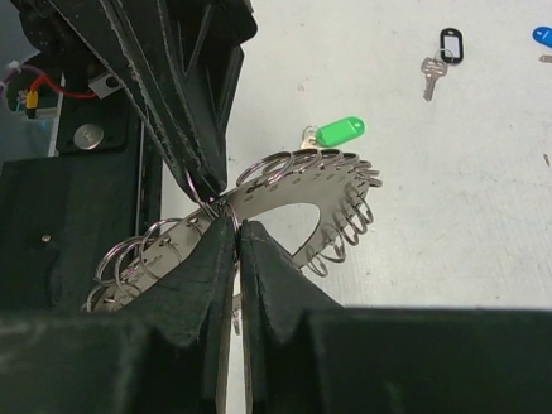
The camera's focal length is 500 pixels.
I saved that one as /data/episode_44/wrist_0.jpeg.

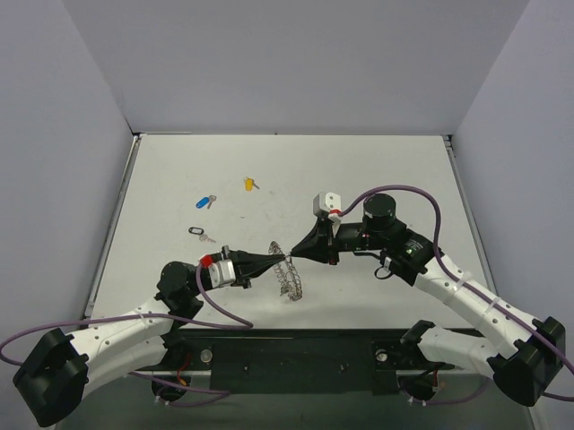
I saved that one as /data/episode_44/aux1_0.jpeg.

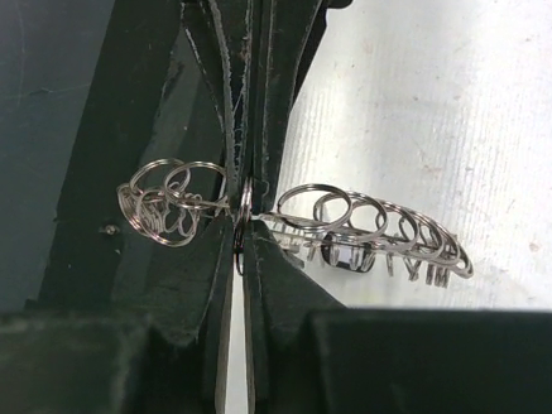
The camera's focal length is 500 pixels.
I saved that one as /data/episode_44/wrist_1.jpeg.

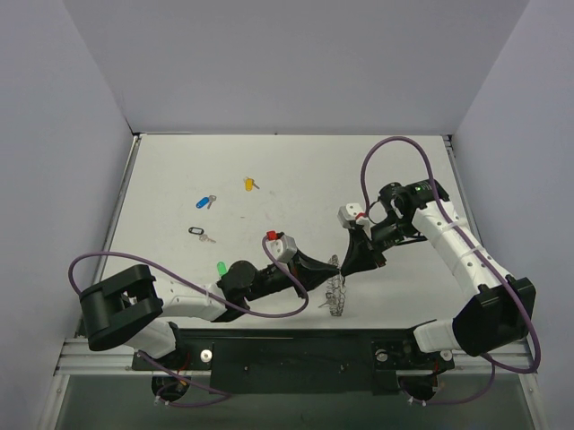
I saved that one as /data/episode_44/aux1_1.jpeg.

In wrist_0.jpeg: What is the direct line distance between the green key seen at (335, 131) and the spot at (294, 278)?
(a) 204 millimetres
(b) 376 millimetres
(b) 376 millimetres
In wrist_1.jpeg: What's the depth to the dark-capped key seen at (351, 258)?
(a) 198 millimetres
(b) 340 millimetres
(b) 340 millimetres
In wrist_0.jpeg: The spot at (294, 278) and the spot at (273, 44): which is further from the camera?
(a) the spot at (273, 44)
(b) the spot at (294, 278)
(a) the spot at (273, 44)
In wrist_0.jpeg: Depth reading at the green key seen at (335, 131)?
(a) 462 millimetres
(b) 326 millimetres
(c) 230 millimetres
(a) 462 millimetres
